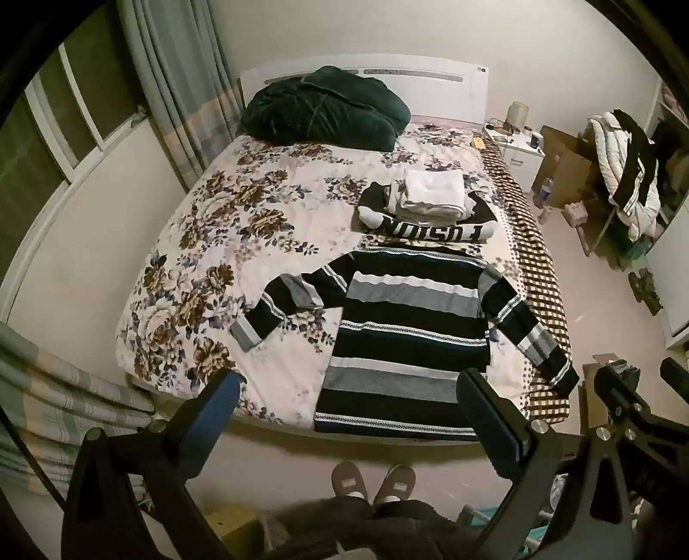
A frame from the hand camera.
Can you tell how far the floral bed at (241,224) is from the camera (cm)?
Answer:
104.4 centimetres or so.
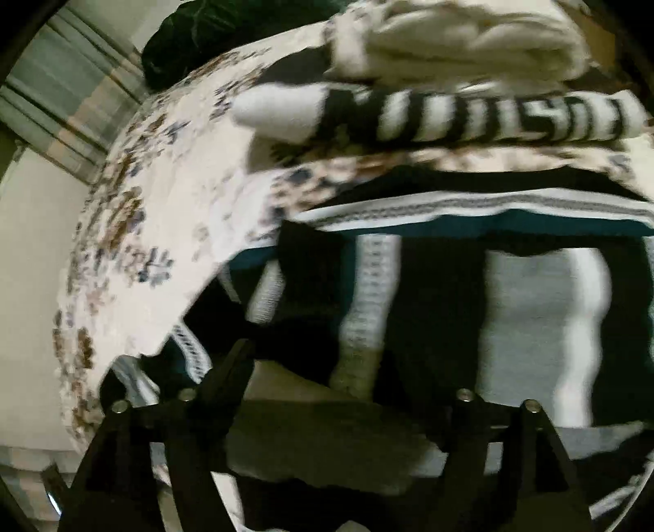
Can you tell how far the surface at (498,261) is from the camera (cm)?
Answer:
15.9 centimetres or so.
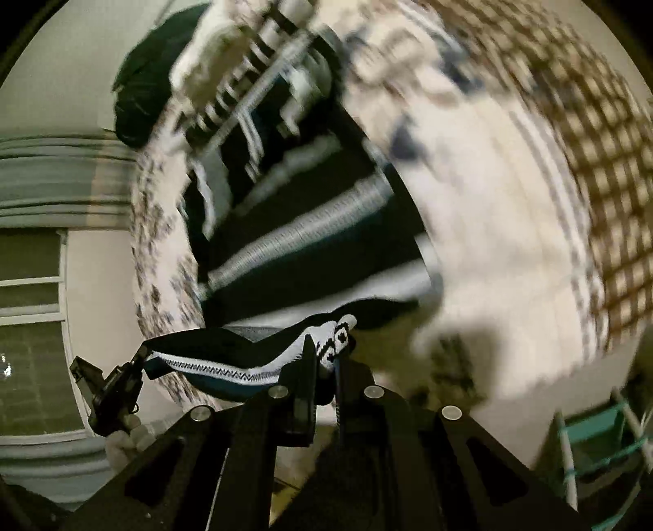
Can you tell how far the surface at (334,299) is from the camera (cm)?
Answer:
33.4 centimetres or so.
